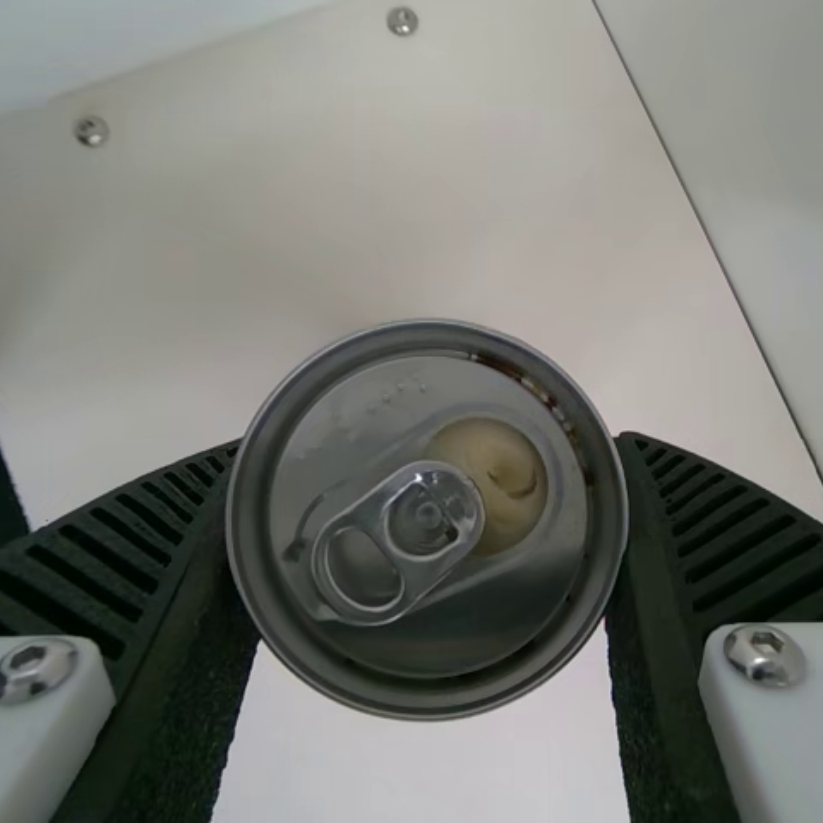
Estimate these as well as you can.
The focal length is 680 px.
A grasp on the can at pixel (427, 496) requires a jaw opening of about 0.054 meters.
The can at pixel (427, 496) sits 0.089 meters from the camera.
